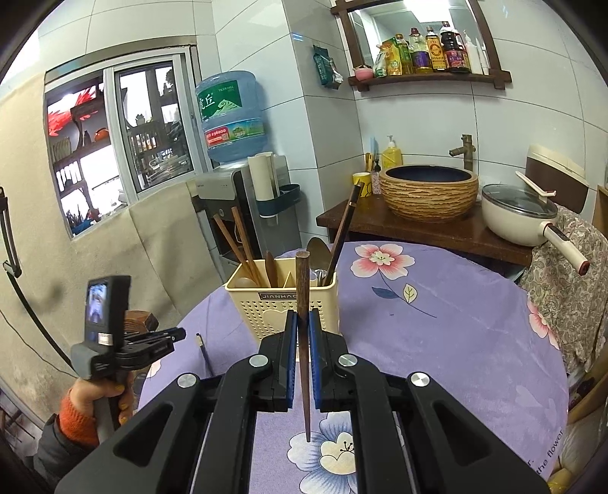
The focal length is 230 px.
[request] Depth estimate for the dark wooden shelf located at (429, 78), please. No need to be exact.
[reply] Approx. 66 centimetres.
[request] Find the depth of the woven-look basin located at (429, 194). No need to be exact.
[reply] Approx. 61 centimetres.
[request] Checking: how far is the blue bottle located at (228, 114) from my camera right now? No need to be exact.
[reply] Approx. 73 centimetres.
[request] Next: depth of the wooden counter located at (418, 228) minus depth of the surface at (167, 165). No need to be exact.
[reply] Approx. -26 centimetres.
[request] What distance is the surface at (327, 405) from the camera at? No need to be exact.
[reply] Approx. 7 centimetres.
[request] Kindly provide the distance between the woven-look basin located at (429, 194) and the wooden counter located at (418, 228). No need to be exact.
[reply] Approx. 12 centimetres.
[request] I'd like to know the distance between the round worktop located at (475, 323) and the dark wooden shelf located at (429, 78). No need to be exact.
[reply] Approx. 96 centimetres.
